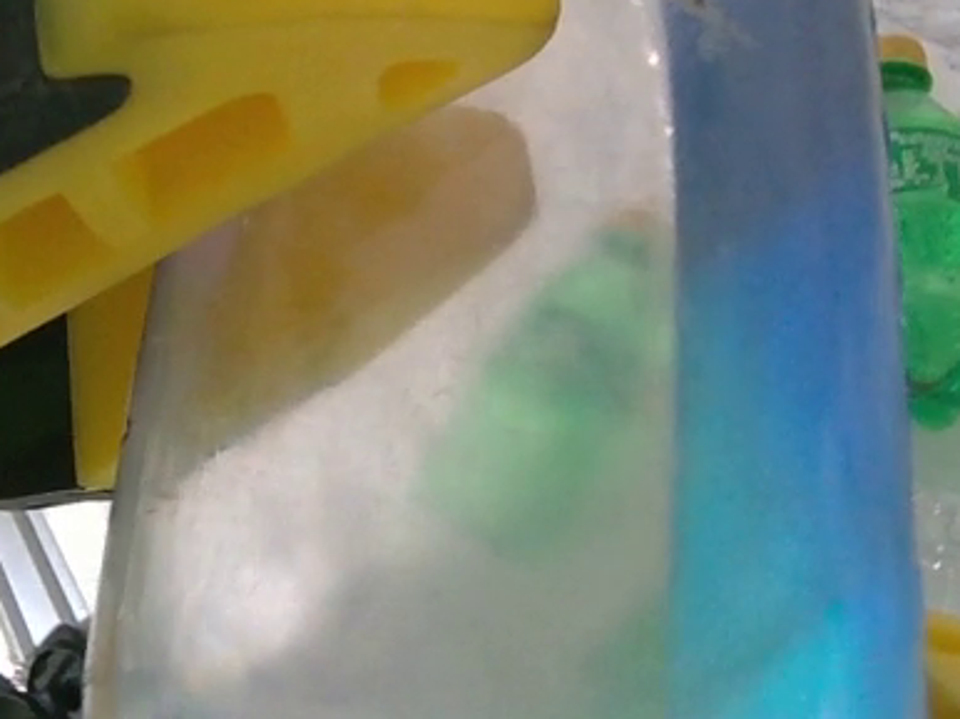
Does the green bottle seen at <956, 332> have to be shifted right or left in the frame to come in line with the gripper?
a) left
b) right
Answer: a
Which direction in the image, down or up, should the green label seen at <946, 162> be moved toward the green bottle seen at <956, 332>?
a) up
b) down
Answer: b
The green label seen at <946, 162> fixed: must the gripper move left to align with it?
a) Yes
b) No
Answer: b
